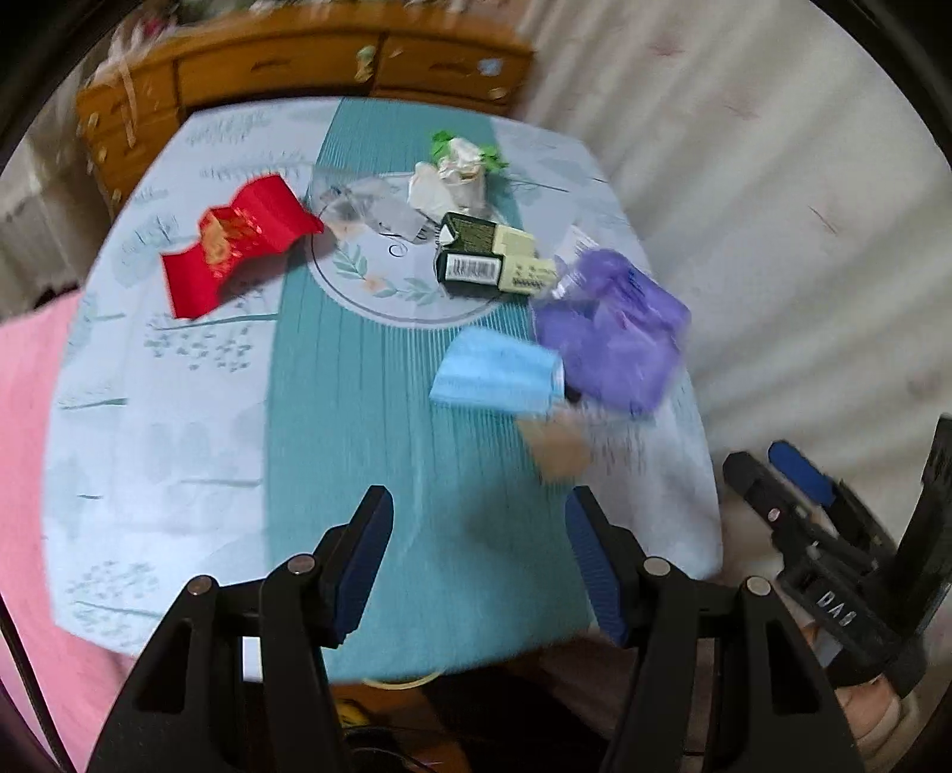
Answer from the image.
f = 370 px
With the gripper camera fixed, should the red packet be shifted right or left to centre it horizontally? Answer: right
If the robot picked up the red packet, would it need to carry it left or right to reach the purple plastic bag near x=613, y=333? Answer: right
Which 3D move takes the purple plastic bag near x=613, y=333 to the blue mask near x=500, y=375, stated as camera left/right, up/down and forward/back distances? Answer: 4 inches to the left, 2 inches down, 2 inches back
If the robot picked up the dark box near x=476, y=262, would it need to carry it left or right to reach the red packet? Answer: left
